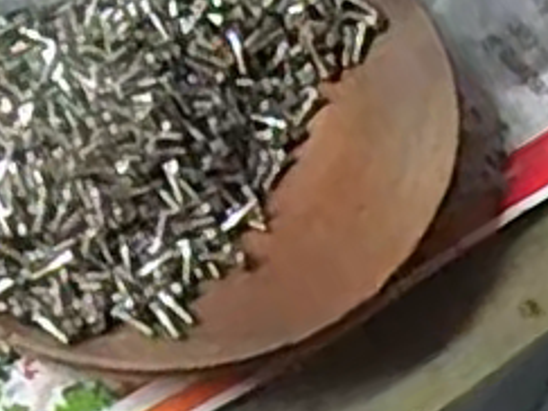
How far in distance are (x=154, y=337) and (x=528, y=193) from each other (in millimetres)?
87

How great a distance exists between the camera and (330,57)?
0.281 meters

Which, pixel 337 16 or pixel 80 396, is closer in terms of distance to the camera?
pixel 80 396

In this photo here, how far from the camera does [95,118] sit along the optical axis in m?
0.257

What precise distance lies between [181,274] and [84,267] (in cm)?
1.9

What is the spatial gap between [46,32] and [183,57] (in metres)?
0.028

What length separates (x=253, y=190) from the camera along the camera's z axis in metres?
0.267

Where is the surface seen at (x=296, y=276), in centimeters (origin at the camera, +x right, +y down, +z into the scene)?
(0.4, 1.4, 25.3)

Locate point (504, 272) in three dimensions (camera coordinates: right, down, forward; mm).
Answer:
(48, 14, 266)

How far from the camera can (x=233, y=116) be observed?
0.269 meters

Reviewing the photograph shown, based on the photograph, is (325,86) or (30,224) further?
(325,86)

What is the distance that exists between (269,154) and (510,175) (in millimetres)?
52

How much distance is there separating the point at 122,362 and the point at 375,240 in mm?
55

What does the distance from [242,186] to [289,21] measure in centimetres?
3.8

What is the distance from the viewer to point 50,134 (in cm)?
25.6

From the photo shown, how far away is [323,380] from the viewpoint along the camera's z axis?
0.253 m

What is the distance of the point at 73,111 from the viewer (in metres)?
0.258

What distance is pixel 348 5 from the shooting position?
0.285 metres

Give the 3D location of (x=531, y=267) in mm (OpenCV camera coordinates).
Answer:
(54, 13, 267)

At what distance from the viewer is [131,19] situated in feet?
0.872
